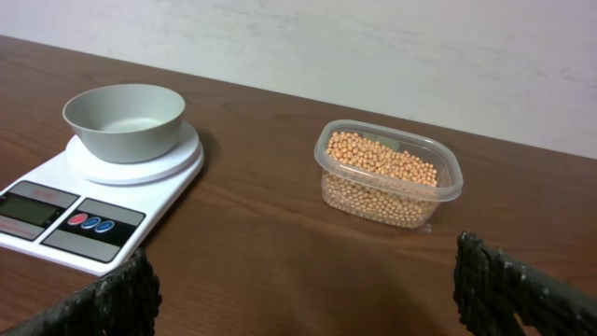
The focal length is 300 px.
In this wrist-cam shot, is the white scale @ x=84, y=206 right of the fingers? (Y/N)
N

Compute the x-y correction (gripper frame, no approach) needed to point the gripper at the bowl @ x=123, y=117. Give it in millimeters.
To center the bowl @ x=123, y=117 on the tool axis, the gripper moves 219 millimeters to the left and 30 millimeters down.

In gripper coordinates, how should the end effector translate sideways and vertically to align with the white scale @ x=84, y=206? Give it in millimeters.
Move the gripper 206 millimeters to the left and 85 millimeters down.

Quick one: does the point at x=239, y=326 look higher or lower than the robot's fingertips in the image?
The point at x=239, y=326 is lower in the image.

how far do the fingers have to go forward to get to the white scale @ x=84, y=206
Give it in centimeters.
17.5 centimeters along the approach axis.

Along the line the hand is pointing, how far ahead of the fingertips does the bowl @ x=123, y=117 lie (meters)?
It's 0.298 meters.

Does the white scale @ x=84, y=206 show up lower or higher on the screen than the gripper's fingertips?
In the image, the white scale @ x=84, y=206 appears higher than the gripper's fingertips.

